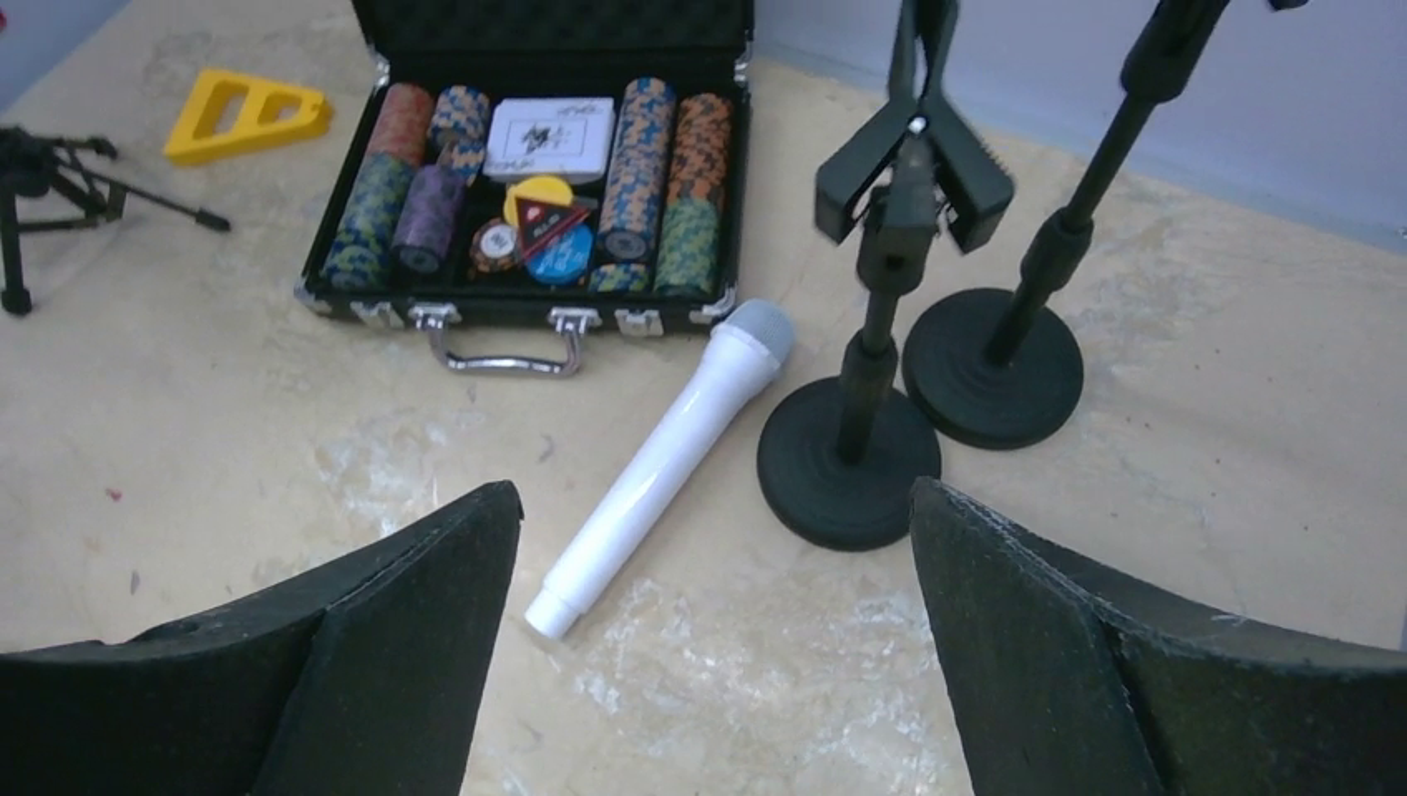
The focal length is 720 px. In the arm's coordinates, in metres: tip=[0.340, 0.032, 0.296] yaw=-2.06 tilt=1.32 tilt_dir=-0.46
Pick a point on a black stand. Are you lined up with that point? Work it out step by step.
Black stand: pixel (847, 446)
Spot straight below the gripper: (760, 704)
Gap right in the picture ≈ 0.054 m
Gap up in the picture ≈ 0.130 m
Picture right, in the arm's axes = (cos(yaw), sin(yaw)) = (cos(-2.06), sin(-2.06)) = (-0.470, -0.883)
Picture up, in the arm's axes = (-sin(yaw), cos(yaw)) = (0.883, -0.470)
Move = gap right × picture right + gap up × picture up = 0.054 × (-0.470, -0.883) + 0.130 × (0.883, -0.470) = (0.089, -0.109) m
New position = tip + move = (0.340, 0.032) + (0.089, -0.109) = (0.429, -0.077) m
Length of the move = √(0.089² + (-0.109)²) = 0.141 m
Lined up (within 0.02 m)? 0.141 ≥ 0.02, so no
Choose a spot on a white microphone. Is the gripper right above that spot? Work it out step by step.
White microphone: pixel (749, 340)
Spot straight below the gripper: (760, 704)
Gap right in the picture ≈ 0.000 m
Gap up in the picture ≈ 0.193 m
Picture right, in the arm's axes = (cos(yaw), sin(yaw)) = (cos(-2.06), sin(-2.06)) = (-0.470, -0.883)
Picture up, in the arm's axes = (-sin(yaw), cos(yaw)) = (0.883, -0.470)
Move = gap right × picture right + gap up × picture up = 0.000 × (-0.470, -0.883) + 0.193 × (0.883, -0.470) = (0.170, -0.091) m
New position = tip + move = (0.340, 0.032) + (0.170, -0.091) = (0.510, -0.059) m
Length of the move = √(0.170² + (-0.091)²) = 0.193 m
Lined up (within 0.02 m)? 0.193 ≥ 0.02, so no
